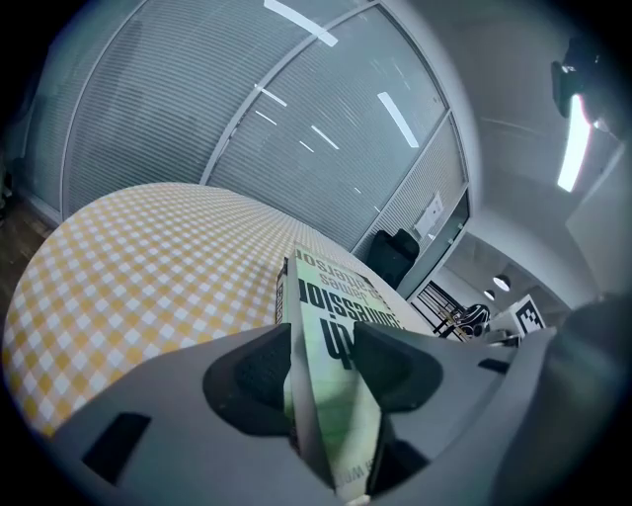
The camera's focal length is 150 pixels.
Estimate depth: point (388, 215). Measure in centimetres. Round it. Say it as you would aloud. one hundred fourteen centimetres
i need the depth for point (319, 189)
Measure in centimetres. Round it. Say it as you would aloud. eighty-four centimetres
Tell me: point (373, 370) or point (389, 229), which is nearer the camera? point (373, 370)
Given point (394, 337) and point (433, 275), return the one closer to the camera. point (394, 337)
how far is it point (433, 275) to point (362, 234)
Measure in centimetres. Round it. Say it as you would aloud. two hundred seven centimetres
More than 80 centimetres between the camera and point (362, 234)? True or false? true
